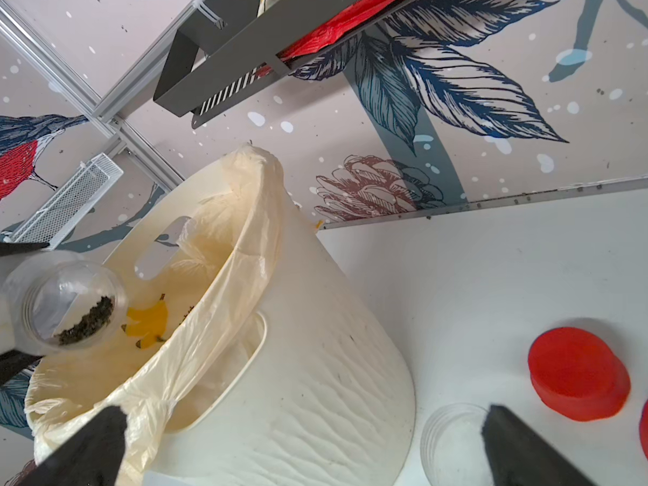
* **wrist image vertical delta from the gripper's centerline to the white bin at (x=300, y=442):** 18.5 cm down
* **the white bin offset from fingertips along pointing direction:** 11.8 cm
